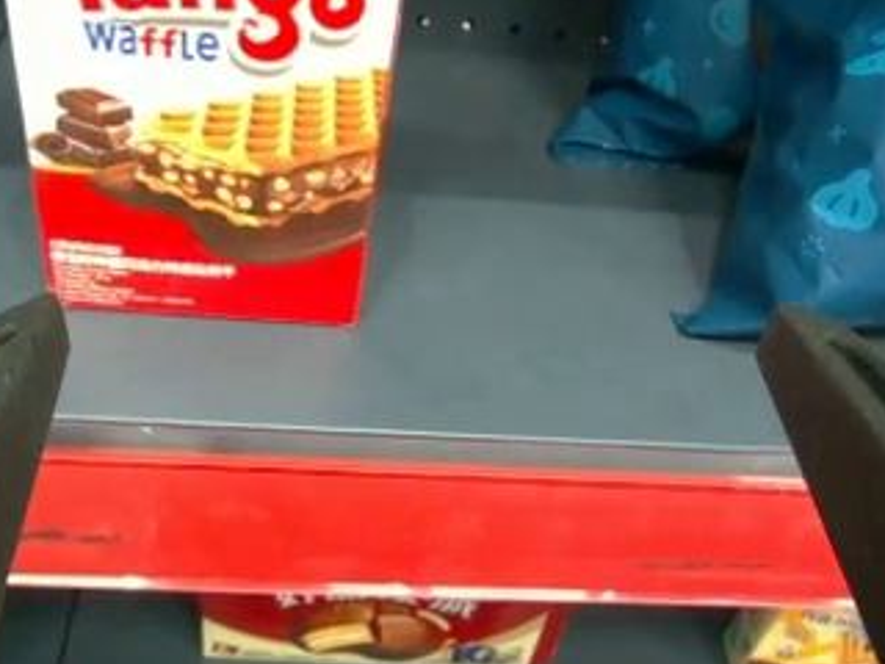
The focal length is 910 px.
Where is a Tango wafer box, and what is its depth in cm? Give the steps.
Location: (211, 95)
Endpoints: (20, 92), (391, 92)
Apparent size = 391 - 20 = 371 px
True size ~ 11.0 cm
Depth = focal length * true size / apparent size = 910 * 11.0 / 371 = 27.0 cm
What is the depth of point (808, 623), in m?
0.685
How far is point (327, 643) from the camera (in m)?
0.695
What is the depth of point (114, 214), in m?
0.295
